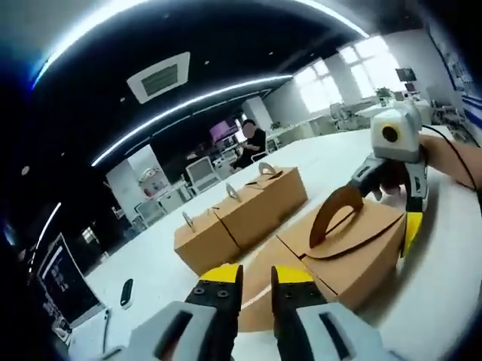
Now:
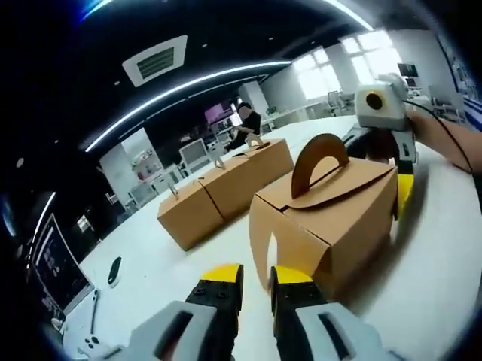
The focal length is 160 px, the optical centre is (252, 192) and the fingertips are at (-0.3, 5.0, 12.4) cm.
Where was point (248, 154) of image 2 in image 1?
[261, 184]
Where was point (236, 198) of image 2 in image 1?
[252, 229]
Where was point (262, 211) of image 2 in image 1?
[285, 254]
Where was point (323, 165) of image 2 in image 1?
[339, 213]
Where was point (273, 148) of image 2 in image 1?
[285, 177]
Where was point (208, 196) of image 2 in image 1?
[225, 228]
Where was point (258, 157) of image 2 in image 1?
[272, 187]
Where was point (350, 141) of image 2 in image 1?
[365, 173]
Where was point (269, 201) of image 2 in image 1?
[289, 246]
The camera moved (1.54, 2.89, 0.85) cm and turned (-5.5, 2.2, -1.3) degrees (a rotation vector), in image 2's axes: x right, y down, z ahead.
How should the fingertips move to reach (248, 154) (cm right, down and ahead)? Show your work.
Match in image 1: (261, 184)
Lens distortion: small
Corrected for the turn = (261, 184) rotated by (5.5, -2.2, 1.3) degrees = (255, 169)
Disparity in y = 169 - 154 = 15 px
Pixels from centre = 169 - 192 = -23 px
Depth = (focal length · move down - pixels from centre · move ahead) / disparity = (160 · 2.89 - (-23) · 0.85) / 15 = (462.4 - (-19.55)) / 15 = 481.95 / 15 = 32.1 cm
Right of the camera ≈ -1.0 cm
Down from the camera ≈ -7.9 cm
From the fingertips = (right, down, depth) - fingertips = (-1.0, -7.9, 32.1) - (-0.3, 5.0, 12.4) = (-0.7, -12.9, 19.7) cm
Between the fingers? no
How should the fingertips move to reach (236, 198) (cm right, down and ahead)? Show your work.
Match in image 1: (252, 229)
Lens distortion: too large to triangulate
Estimated depth ≈ 28.9 cm
Right of the camera = (x - centre x) · depth / focal length = (236 - 252) · 28.9 / 160 = -2.9 cm
Down from the camera = (y - centre y) · depth / focal length = (198 - 192) · 28.9 / 160 = 1.1 cm
From the fingertips = (right, down, depth) - fingertips = (-2.9, 1.1, 28.9) - (-0.3, 5.0, 12.4) = (-2.6, -3.9, 16.5) cm
Between the fingers? no
